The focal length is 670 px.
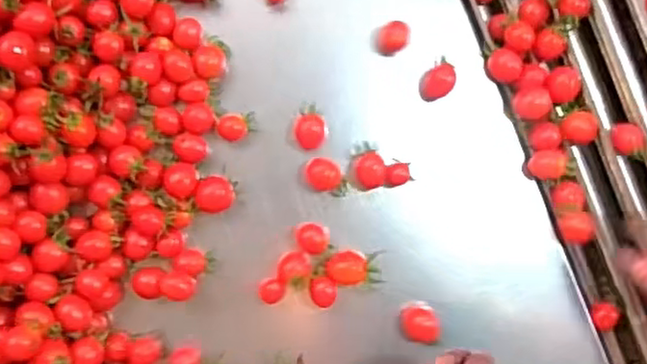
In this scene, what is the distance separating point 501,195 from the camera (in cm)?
60.9

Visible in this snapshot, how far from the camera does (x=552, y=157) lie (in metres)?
0.579

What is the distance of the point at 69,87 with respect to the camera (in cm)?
53.1

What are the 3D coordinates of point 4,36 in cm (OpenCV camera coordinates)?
(-24.0, -11.0, 50.3)

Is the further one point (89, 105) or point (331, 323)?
point (331, 323)

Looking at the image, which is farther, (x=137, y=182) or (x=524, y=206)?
(x=524, y=206)

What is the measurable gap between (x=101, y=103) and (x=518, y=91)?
34.8cm

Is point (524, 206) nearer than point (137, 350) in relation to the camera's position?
No

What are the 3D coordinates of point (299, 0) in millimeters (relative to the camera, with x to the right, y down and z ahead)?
(-21, -161, 595)

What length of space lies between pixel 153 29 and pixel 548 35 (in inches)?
13.13

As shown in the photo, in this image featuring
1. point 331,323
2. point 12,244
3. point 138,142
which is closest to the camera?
point 12,244

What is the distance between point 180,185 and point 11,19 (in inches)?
7.00

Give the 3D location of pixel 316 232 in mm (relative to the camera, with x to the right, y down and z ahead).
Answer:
(-6, 42, 562)

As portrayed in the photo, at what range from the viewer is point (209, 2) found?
583mm

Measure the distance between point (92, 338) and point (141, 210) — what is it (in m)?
0.108

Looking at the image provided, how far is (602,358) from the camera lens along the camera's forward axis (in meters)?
0.586

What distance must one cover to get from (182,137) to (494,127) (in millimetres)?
273

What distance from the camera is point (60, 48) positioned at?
534 millimetres

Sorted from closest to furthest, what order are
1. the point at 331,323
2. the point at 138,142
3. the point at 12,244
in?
the point at 12,244 < the point at 138,142 < the point at 331,323

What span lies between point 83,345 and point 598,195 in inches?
17.82

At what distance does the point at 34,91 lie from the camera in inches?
20.52

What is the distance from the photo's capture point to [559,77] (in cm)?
57.0

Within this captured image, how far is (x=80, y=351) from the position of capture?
1.723 ft
